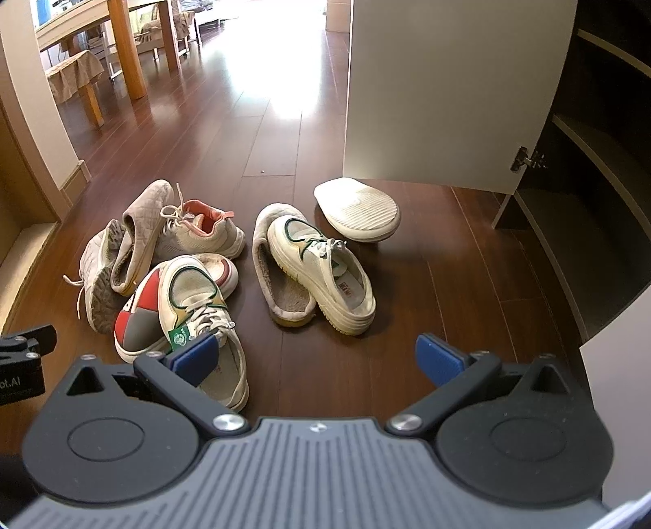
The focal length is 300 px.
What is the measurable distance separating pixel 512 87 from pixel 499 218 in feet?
1.143

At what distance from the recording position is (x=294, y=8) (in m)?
3.075

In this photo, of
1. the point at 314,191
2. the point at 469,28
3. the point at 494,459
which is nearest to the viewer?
the point at 494,459

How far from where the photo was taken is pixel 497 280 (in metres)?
0.570

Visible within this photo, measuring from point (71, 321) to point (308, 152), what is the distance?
29.76 inches

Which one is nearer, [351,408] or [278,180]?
[351,408]

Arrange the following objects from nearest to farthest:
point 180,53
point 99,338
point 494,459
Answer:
point 494,459, point 99,338, point 180,53

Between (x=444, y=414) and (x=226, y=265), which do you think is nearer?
(x=444, y=414)

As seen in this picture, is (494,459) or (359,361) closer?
(494,459)

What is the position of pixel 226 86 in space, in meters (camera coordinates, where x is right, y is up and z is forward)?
(-0.426, 0.863, 1.234)

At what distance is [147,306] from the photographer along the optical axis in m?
0.420

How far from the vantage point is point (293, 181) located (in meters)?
0.747

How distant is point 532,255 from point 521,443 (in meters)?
0.766

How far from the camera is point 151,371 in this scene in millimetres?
75

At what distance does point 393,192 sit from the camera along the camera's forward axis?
72.8 cm

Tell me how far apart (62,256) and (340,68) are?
1550mm

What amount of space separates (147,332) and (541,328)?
753mm

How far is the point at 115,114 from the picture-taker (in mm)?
1162

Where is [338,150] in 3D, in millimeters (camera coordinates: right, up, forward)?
(74, 338, 844)

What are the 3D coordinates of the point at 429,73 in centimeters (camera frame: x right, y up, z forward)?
(18.4, 30.5, 38.3)

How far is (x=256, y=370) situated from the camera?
1.501 ft

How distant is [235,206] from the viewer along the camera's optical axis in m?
0.691

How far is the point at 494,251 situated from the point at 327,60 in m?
1.514
